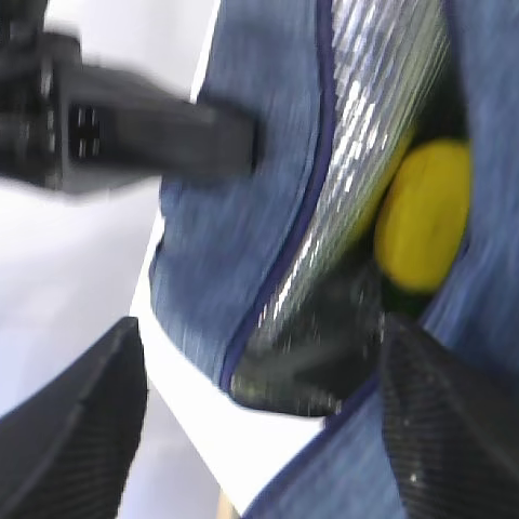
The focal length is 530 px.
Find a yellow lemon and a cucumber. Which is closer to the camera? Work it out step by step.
Yellow lemon: at (425, 211), depth: about 20.5 cm
Cucumber: at (322, 341), depth: about 23.9 cm
Compare the depths: 20.5 < 23.9
Closer: yellow lemon
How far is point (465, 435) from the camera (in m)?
0.07
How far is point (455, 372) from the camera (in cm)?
9.1
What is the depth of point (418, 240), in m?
0.21
